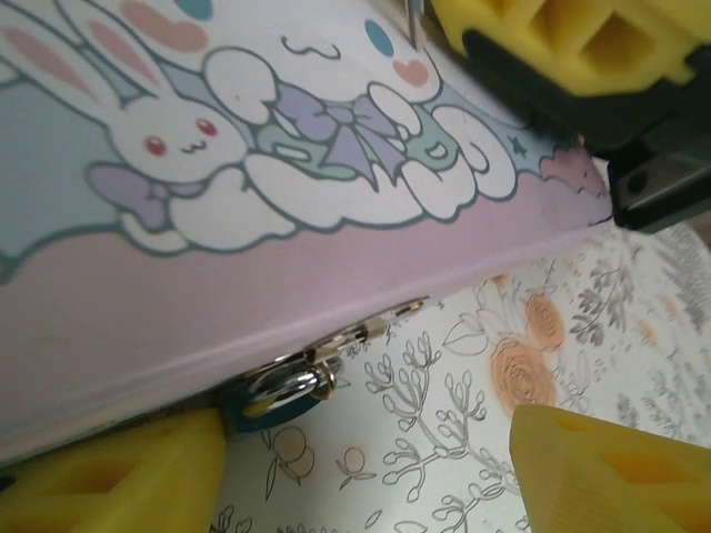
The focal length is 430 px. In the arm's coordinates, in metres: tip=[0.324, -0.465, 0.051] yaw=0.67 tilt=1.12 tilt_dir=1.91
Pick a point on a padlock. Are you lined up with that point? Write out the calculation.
Padlock: pixel (270, 396)
Spot straight below the gripper: (303, 447)
Offset right in the image ~ -0.021 m
Offset up in the image ~ 0.004 m
Image right, in the arm's axes = (cos(yaw), sin(yaw)) = (cos(0.67), sin(0.67)) = (0.784, 0.621)
Image up, in the arm's axes = (-sin(yaw), cos(yaw)) = (-0.621, 0.784)
Move = offset right * image right + offset up * image up = -0.021 * (0.784, 0.621) + 0.004 * (-0.621, 0.784) = (-0.019, -0.010) m
Target = tip + move = (0.324, -0.465) + (-0.019, -0.010) = (0.305, -0.475) m
Length of the move = sqrt((-0.019)**2 + (-0.010)**2) = 0.021 m
Lined up (within 0.02 m)? 0.021 >= 0.02, so no
